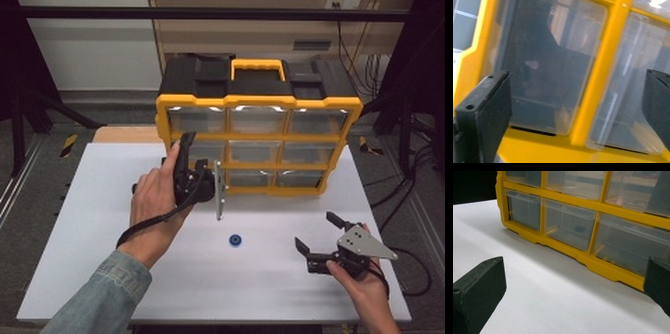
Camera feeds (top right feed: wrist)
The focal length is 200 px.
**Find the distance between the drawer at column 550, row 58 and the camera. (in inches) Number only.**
6.3

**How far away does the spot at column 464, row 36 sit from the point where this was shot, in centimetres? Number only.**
197.6

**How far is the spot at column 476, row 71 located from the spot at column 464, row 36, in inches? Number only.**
82.6

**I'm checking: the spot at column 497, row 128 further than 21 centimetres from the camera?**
no

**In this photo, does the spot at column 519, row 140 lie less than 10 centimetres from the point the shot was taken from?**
no

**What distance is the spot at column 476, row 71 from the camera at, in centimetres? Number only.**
13.9

